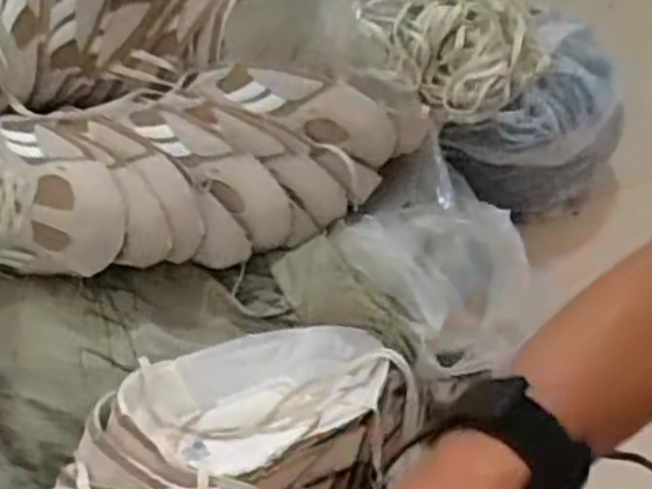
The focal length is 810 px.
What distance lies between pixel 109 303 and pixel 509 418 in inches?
20.57

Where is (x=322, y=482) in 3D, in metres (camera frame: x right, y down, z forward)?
(-0.003, 0.197, 0.651)

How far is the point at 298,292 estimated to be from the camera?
0.742 m

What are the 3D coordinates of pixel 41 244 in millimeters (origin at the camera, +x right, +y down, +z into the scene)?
(-248, 2, 704)

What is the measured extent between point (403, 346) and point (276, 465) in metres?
0.173

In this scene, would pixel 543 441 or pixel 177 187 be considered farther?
pixel 177 187

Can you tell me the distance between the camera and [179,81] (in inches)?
33.54

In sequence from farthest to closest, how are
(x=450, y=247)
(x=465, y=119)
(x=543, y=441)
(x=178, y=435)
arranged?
(x=465, y=119)
(x=450, y=247)
(x=178, y=435)
(x=543, y=441)

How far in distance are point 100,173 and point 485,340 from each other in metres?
0.370

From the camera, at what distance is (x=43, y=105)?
804 mm

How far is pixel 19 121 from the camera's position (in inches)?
30.31

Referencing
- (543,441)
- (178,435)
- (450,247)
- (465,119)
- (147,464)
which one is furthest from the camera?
(465,119)

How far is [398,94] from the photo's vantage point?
853 millimetres

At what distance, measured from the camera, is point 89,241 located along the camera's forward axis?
68.8 cm

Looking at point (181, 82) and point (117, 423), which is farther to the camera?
point (181, 82)

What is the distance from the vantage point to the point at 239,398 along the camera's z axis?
700 millimetres

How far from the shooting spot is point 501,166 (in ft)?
2.835

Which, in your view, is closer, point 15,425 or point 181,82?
point 15,425

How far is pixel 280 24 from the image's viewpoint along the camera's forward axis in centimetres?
106.1

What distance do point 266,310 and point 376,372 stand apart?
0.401 feet

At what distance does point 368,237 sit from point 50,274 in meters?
0.300

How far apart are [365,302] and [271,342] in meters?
0.092

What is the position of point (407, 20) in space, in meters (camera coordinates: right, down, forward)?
(0.084, -0.228, 0.852)
